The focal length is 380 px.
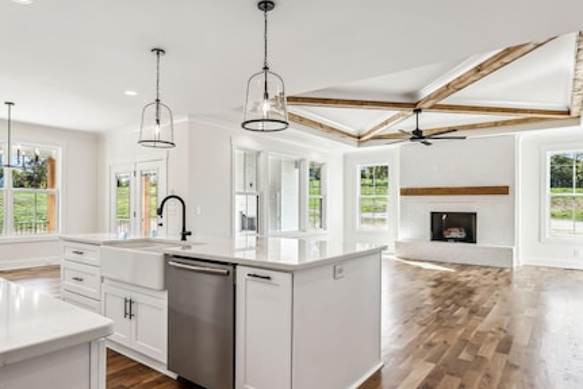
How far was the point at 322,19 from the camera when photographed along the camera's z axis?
2920 mm

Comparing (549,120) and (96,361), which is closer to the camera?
(96,361)

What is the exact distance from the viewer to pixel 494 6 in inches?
111

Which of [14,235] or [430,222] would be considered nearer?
[14,235]

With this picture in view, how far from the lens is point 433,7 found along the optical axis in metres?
2.80

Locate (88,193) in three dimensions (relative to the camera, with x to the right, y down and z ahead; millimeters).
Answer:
(-4038, -16, 7207)

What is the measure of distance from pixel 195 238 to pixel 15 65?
2575mm

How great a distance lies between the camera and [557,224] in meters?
7.87

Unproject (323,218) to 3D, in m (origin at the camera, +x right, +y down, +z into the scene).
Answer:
(0.71, 0.55, 9.03)

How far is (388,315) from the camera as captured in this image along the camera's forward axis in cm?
424

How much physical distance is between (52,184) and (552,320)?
7.74 m

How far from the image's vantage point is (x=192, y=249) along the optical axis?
8.27 ft

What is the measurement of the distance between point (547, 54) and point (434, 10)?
99.4 inches

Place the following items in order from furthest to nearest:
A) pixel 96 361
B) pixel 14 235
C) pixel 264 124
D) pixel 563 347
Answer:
1. pixel 14 235
2. pixel 563 347
3. pixel 264 124
4. pixel 96 361

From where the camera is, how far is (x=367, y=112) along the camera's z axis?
7541 mm

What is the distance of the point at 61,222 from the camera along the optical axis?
675 cm

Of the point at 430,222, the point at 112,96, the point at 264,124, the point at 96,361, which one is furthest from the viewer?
the point at 430,222

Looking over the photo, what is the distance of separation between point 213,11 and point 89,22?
3.19 ft

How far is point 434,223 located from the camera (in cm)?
855

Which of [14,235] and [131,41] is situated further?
[14,235]

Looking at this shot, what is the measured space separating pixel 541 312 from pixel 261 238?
3.40m

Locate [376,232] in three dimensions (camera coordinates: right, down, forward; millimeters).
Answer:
(2007, 937, 9513)

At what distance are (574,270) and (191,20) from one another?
7.82m
